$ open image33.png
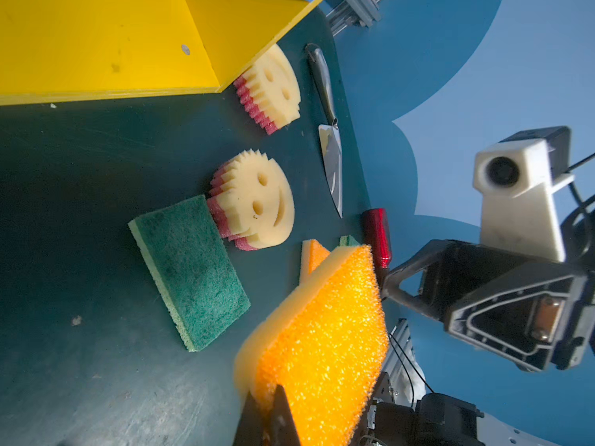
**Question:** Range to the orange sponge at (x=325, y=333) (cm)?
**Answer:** About 11.7 cm.

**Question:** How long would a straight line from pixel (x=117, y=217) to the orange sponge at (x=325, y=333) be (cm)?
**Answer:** About 17.9 cm.

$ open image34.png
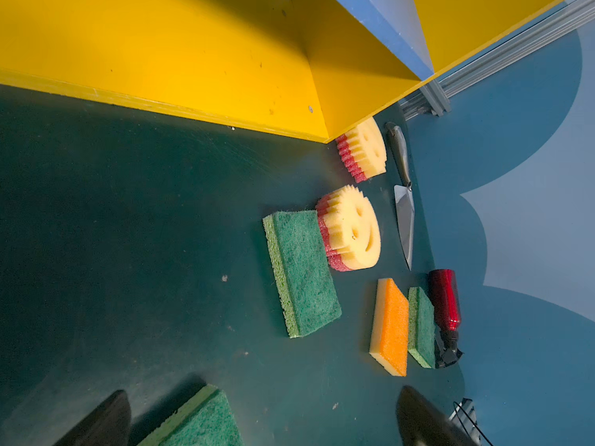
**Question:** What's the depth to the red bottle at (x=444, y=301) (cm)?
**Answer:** About 57.5 cm.

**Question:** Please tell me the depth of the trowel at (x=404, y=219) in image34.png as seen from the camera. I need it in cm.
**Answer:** About 56.6 cm.

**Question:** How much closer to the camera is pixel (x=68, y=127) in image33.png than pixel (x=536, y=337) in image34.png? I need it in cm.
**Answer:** 44.4 cm.

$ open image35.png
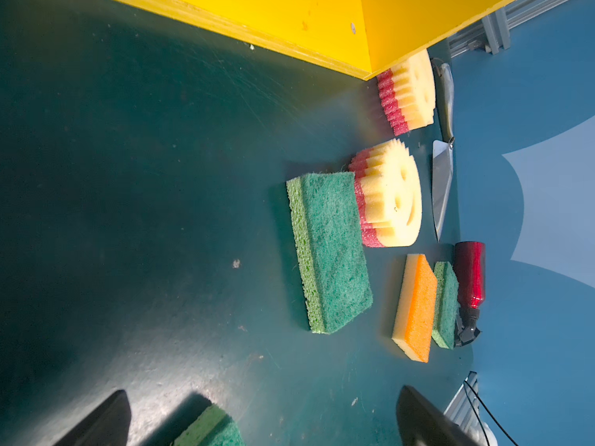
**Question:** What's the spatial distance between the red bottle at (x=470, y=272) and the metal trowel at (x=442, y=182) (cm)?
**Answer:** About 17.2 cm.

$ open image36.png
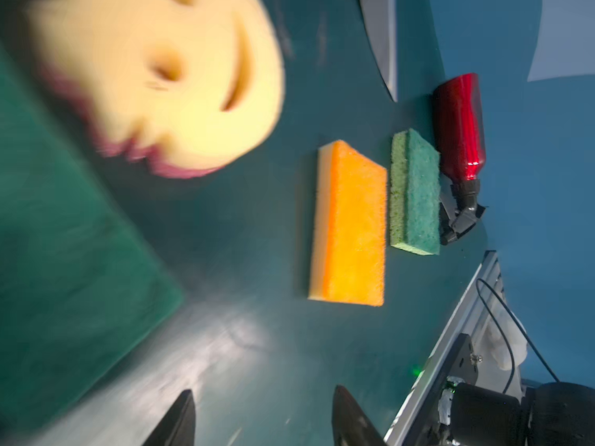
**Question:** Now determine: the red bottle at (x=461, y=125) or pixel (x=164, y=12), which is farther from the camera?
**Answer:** The red bottle at (x=461, y=125).

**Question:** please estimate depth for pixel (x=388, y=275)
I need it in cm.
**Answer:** About 28.2 cm.

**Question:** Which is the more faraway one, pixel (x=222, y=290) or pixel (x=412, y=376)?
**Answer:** Pixel (x=412, y=376).

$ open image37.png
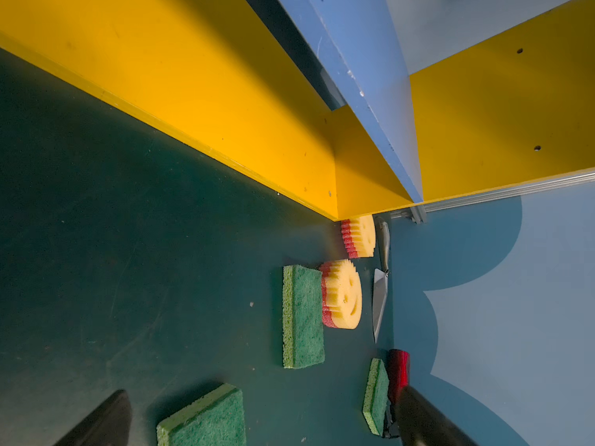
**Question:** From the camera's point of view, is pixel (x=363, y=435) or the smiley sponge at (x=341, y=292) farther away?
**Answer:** Pixel (x=363, y=435).

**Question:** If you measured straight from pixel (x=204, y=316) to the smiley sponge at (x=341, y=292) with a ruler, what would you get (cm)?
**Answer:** About 22.0 cm.

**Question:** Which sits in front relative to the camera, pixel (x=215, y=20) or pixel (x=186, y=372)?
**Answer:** Pixel (x=186, y=372).

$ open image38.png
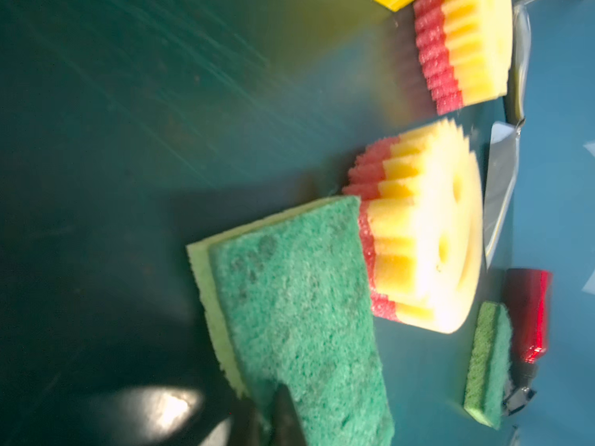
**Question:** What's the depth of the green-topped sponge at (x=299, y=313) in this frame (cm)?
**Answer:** About 8.5 cm.

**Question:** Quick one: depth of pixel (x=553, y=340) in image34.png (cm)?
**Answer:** About 60.8 cm.

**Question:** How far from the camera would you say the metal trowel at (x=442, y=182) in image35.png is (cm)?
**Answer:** About 50.2 cm.

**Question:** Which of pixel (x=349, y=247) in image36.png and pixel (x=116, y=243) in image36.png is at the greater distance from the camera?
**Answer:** Pixel (x=349, y=247) in image36.png.

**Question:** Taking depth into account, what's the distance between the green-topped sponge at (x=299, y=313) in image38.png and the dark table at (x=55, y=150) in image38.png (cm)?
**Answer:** About 7.9 cm.

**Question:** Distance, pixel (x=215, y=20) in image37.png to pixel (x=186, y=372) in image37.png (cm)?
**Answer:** About 31.4 cm.

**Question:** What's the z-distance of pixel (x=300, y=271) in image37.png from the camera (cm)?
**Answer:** About 33.0 cm.

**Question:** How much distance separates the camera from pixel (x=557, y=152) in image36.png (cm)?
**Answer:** About 46.3 cm.

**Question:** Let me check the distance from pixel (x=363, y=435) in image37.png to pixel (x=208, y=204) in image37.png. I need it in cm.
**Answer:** About 49.4 cm.

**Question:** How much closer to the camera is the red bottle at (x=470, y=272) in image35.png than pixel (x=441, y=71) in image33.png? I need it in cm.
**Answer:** 9.2 cm.

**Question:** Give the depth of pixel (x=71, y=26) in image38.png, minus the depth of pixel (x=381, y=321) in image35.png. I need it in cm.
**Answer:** -24.8 cm.

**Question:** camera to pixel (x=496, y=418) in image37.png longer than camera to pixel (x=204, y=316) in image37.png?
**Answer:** Yes.

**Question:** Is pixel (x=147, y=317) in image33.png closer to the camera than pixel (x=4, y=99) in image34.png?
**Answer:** No.

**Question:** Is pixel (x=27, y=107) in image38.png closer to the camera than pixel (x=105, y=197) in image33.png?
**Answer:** Yes.

